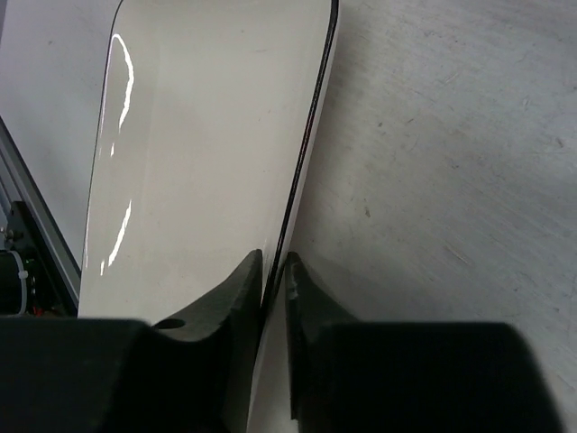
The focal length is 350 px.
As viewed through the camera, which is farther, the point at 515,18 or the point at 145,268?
the point at 145,268

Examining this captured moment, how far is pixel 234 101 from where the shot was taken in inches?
7.15

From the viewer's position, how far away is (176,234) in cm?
21.4

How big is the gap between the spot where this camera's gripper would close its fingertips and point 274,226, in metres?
0.03

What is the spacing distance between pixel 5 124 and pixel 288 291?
0.50 m

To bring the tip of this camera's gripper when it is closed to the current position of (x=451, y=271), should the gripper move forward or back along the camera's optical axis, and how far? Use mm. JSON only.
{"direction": "back", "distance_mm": 28}

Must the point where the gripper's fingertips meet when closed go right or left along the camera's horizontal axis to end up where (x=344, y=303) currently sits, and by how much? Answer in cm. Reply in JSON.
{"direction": "right", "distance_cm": 3.0}

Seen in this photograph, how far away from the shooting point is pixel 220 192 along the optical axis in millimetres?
190

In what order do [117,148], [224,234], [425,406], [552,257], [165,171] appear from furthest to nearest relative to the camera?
[117,148] → [165,171] → [224,234] → [552,257] → [425,406]

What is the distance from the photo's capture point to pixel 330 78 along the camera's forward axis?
0.15 m

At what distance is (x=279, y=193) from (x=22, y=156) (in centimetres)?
38.4

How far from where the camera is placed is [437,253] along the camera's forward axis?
0.12 m

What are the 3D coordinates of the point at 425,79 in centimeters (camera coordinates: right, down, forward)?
(4.9, -5.1, 12.5)

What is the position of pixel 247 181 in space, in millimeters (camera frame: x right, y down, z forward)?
(-21, -20, 178)

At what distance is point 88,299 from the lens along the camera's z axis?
28.0 cm

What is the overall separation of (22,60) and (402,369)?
0.52m

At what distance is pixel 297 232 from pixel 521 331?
0.09 meters

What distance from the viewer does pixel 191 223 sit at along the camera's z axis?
20.5 cm

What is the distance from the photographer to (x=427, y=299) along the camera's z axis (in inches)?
4.98

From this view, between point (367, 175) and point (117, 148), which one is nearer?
point (367, 175)

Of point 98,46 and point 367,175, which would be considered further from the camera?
point 98,46

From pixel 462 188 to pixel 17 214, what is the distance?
44.9 cm

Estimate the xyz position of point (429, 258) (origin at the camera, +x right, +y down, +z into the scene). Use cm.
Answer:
(5.0, 1.3, 12.6)

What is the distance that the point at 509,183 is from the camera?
0.361 ft

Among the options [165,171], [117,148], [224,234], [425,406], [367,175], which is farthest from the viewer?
[117,148]

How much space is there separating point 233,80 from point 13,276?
0.991ft

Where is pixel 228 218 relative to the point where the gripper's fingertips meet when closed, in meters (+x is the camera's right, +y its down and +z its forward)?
(-0.026, -0.018, 0.038)
